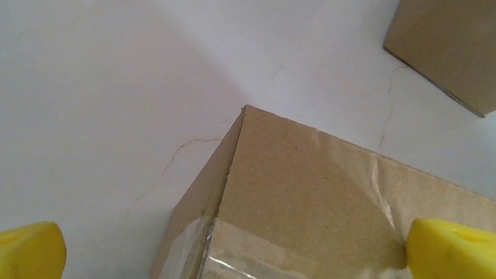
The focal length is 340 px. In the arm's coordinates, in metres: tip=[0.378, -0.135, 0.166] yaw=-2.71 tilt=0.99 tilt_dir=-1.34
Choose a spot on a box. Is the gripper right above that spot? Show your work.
Box: pixel (290, 225)
Spot straight below the gripper: (233, 238)
Gap right in the image ≈ 0.015 m
Gap up in the image ≈ 0.003 m
Image right, in the arm's axes = (cos(yaw), sin(yaw)) = (cos(-2.71), sin(-2.71)) = (-0.908, -0.418)
Image up, in the arm's axes = (-sin(yaw), cos(yaw)) = (0.418, -0.908)
Move = gap right × image right + gap up × image up = 0.015 × (-0.908, -0.418) + 0.003 × (0.418, -0.908) = (-0.012, -0.009) m
Target = tip + move = (0.378, -0.135) + (-0.012, -0.009) = (0.366, -0.144) m
Distance to move = √((-0.012)² + (-0.009)²) = 0.015 m
Lined up (within 0.02 m)? 0.015 < 0.02, so yes
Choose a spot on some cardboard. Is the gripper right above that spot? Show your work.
Cardboard: pixel (446, 31)
Spot straight below the gripper: (233, 238)
Gap right in the image ≈ 0.235 m
Gap up in the image ≈ 0.206 m
Image right, in the arm's axes = (cos(yaw), sin(yaw)) = (cos(-2.71), sin(-2.71)) = (-0.908, -0.418)
Image up, in the arm's axes = (-sin(yaw), cos(yaw)) = (0.418, -0.908)
Move = gap right × image right + gap up × image up = 0.235 × (-0.908, -0.418) + 0.206 × (0.418, -0.908) = (-0.127, -0.285) m
Target = tip + move = (0.378, -0.135) + (-0.127, -0.285) = (0.251, -0.420) m
Distance to move = √((-0.127)² + (-0.285)²) = 0.312 m
Lined up (within 0.02 m)? 0.312 ≥ 0.02, so no
